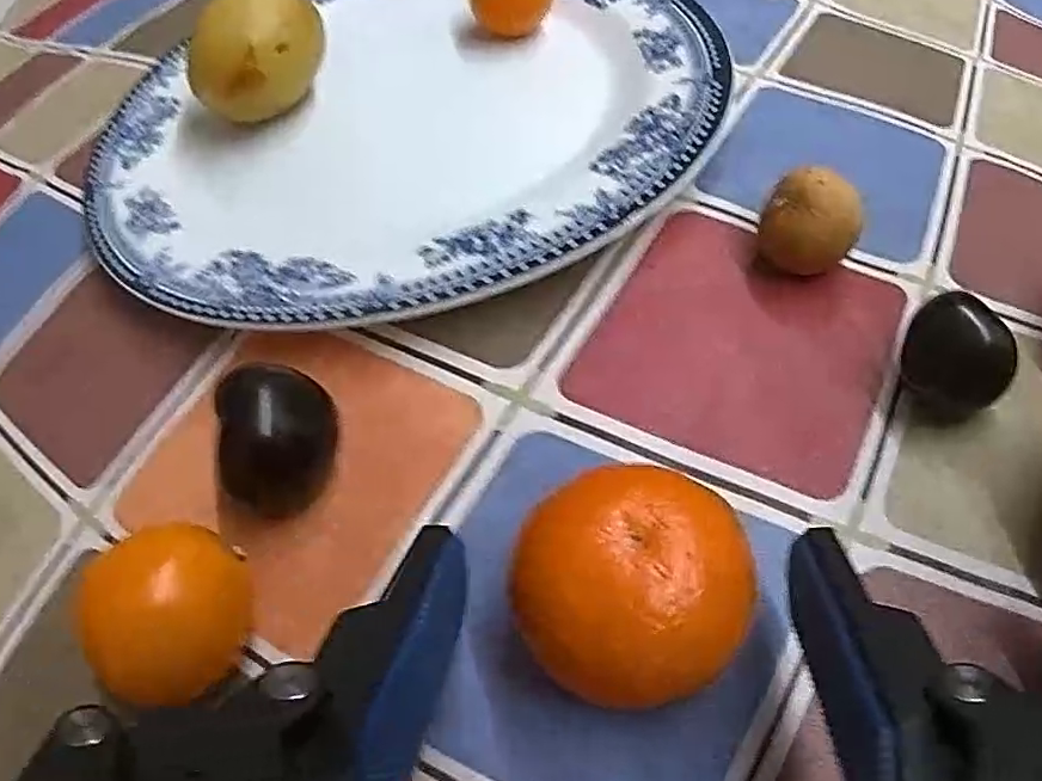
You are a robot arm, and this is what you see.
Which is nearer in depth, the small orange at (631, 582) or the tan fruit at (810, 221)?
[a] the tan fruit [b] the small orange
b

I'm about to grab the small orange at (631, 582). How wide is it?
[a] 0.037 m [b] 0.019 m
a

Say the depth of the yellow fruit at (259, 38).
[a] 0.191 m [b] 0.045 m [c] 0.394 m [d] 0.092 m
a

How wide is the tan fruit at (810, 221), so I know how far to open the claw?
0.023 m

